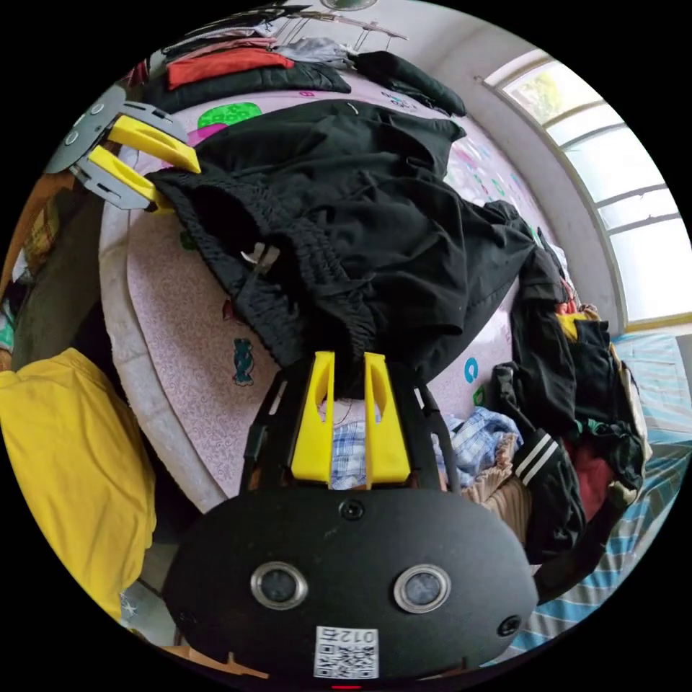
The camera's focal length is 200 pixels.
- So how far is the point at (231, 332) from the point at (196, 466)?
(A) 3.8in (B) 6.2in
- B
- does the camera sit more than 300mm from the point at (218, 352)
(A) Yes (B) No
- B
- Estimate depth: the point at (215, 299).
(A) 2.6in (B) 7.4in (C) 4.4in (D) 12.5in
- B
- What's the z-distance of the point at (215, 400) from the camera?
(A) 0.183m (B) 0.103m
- A
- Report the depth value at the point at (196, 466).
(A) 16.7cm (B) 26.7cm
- A
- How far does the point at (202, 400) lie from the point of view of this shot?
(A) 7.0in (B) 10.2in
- A
